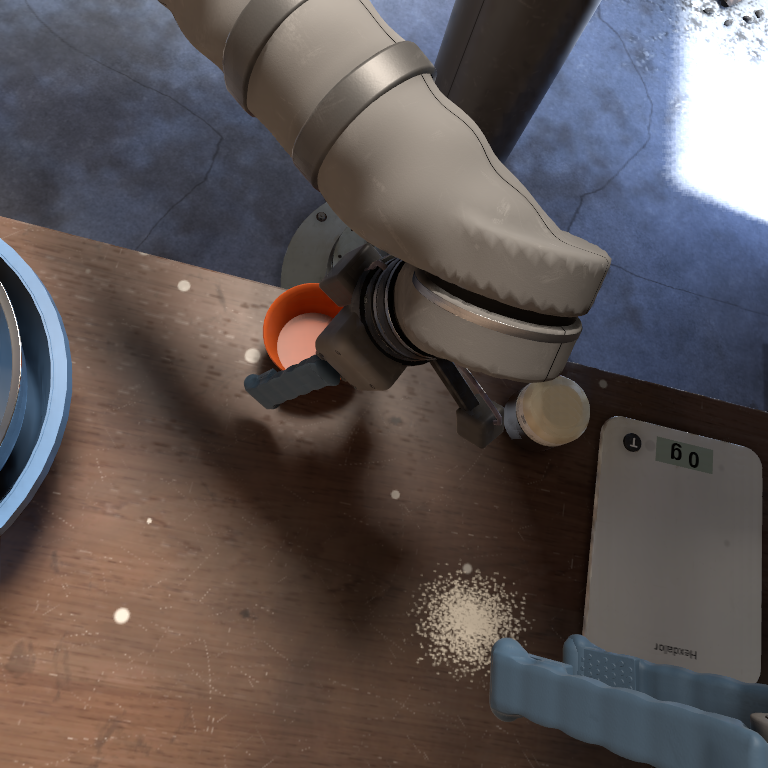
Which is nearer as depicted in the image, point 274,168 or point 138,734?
point 138,734

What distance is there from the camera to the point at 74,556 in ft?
1.54

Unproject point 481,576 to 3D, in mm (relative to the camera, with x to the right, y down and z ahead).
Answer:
(86, 170, 519)

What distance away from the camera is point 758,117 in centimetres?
182.5

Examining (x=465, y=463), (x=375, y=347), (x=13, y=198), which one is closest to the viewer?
(x=375, y=347)

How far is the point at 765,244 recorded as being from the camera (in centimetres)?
169.9

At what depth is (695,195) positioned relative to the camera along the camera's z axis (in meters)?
1.70

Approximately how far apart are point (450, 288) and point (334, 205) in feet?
0.23

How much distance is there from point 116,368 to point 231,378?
0.321 feet

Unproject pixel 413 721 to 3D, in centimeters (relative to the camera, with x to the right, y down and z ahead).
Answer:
(2.4, 27.5, 48.0)

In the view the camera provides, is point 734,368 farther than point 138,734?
Yes

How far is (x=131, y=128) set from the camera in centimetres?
144.9

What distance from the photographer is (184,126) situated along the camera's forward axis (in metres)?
1.48

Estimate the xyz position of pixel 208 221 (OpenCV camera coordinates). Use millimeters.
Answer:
(-424, -393, 1421)

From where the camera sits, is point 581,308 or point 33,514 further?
point 33,514

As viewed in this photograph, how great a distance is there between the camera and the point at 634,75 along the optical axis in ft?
5.84

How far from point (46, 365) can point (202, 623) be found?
9.19 inches

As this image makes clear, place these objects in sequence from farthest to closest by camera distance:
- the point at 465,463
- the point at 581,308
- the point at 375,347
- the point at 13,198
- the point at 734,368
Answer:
the point at 734,368, the point at 13,198, the point at 465,463, the point at 375,347, the point at 581,308

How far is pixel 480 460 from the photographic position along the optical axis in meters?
0.55

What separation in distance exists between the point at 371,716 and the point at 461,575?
134mm

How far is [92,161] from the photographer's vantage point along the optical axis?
1.41 metres

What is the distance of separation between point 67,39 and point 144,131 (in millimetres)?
321

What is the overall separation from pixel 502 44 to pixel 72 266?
50.3 cm
